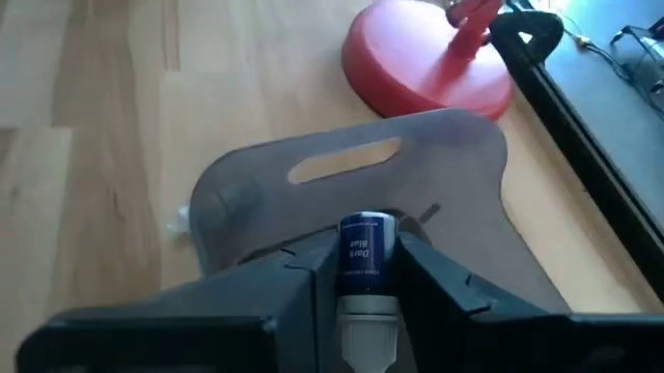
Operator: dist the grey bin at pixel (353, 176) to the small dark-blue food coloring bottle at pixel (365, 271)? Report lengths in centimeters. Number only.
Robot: 7.4
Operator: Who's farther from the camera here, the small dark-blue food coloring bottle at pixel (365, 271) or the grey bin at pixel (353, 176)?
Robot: grey bin
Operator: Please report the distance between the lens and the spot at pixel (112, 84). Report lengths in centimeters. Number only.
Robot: 20.7
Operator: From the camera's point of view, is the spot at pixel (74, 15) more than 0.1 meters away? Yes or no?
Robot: yes
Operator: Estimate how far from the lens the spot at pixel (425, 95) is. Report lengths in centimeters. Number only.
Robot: 24.5
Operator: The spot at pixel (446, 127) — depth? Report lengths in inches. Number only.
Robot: 6.1
